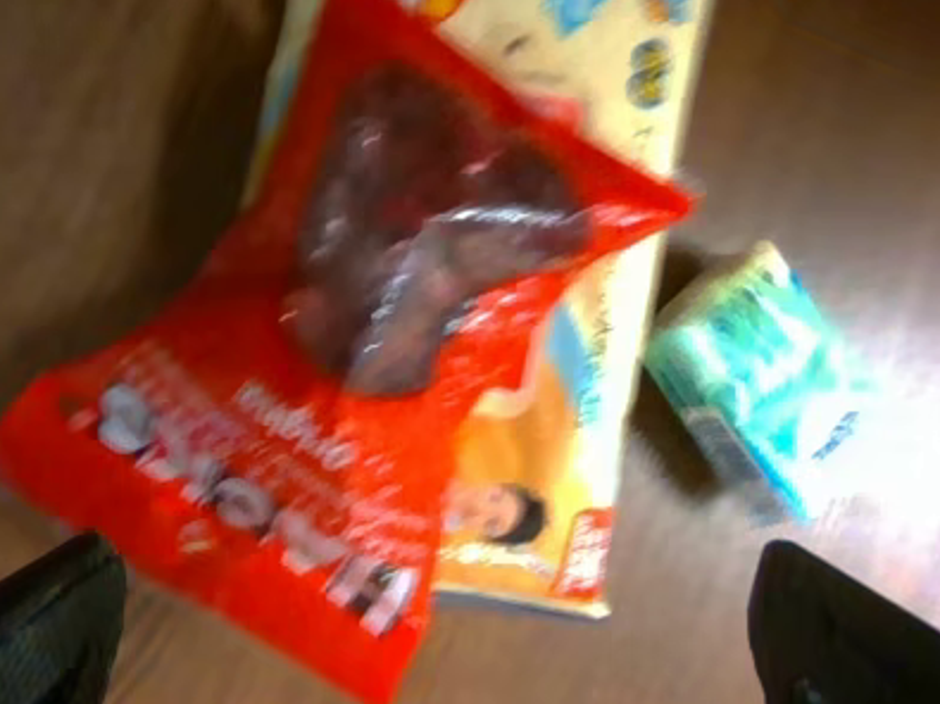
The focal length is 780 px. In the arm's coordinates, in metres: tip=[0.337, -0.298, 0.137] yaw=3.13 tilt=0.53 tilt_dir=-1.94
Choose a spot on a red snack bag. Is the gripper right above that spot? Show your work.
Red snack bag: pixel (236, 443)
Spot straight below the gripper: (362, 469)
Error right in the picture ≈ -0.028 m
Error up in the picture ≈ 0.006 m
Picture right, in the arm's axes = (cos(yaw), sin(yaw)) = (cos(3.13), sin(3.13)) = (-1.000, 0.012)
Picture up, in the arm's axes = (-sin(yaw), cos(yaw)) = (-0.012, -1.000)
Move = error right × picture right + error up × picture up = -0.028 × (-1.000, 0.012) + 0.006 × (-0.012, -1.000) = (0.028, -0.006) m
New position = tip + move = (0.337, -0.298) + (0.028, -0.006) = (0.365, -0.304) m
Length of the move = √(0.028² + (-0.006)²) = 0.029 m
Lined up (within 0.02 m)? 0.029 ≥ 0.02, so no
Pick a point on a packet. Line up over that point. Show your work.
Packet: pixel (755, 367)
Spot straight below the gripper: (362, 469)
Error right in the picture ≈ 0.127 m
Error up in the picture ≈ 0.022 m
Picture right, in the arm's axes = (cos(yaw), sin(yaw)) = (cos(3.13), sin(3.13)) = (-1.000, 0.012)
Picture up, in the arm's axes = (-sin(yaw), cos(yaw)) = (-0.012, -1.000)
Move = error right × picture right + error up × picture up = 0.127 × (-1.000, 0.012) + 0.022 × (-0.012, -1.000) = (-0.127, -0.020) m
New position = tip + move = (0.337, -0.298) + (-0.127, -0.020) = (0.210, -0.318) m
Length of the move = √((-0.127)² + (-0.020)²) = 0.129 m
Lined up before moving (within 0.02 m)? 0.129 ≥ 0.02, so no
